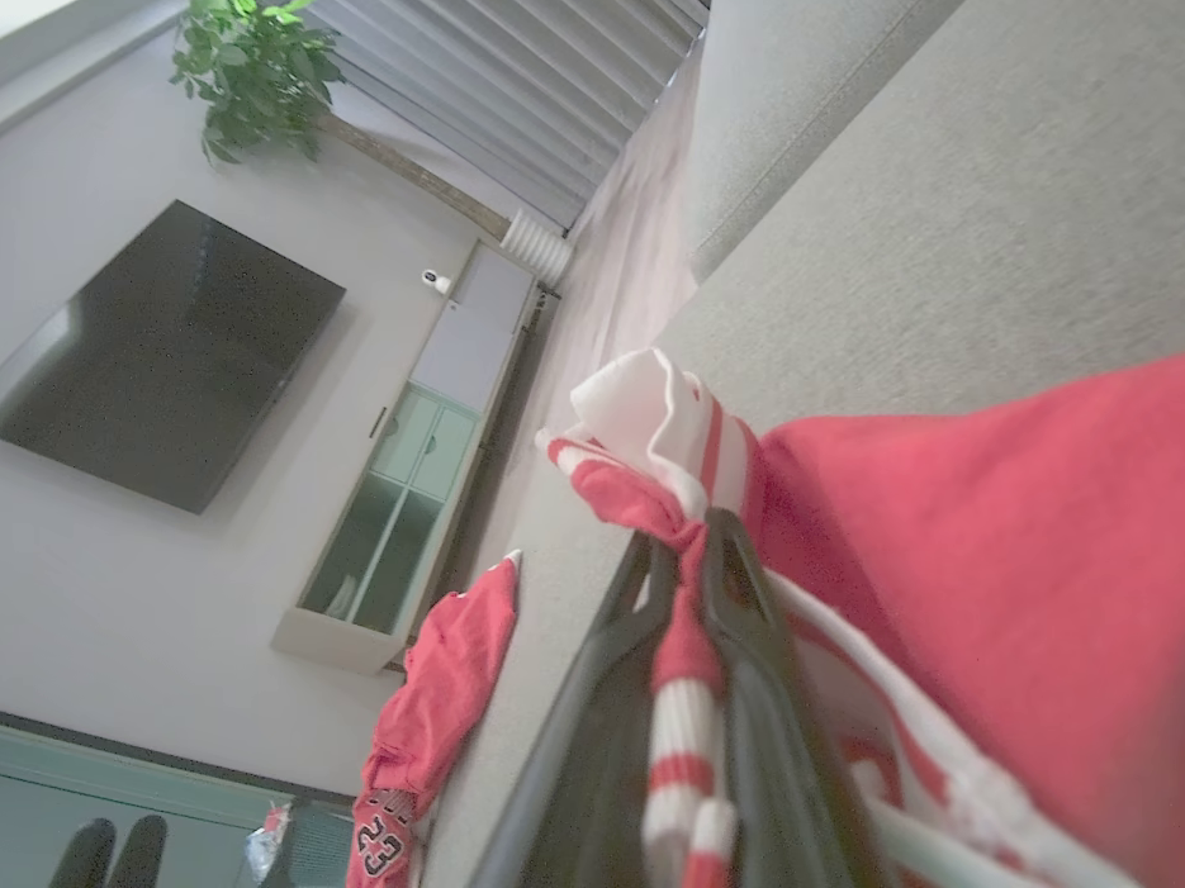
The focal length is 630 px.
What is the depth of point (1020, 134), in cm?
19.7
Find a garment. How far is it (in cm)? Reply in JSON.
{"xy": [1075, 585], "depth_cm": 10.6}
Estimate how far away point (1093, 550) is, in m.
0.107
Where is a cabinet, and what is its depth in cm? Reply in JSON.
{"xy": [404, 484], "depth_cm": 228.9}
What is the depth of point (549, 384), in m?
2.574
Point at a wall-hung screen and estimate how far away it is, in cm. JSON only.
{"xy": [151, 357], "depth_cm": 220.1}
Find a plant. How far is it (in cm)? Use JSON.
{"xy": [252, 65], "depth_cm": 276.9}
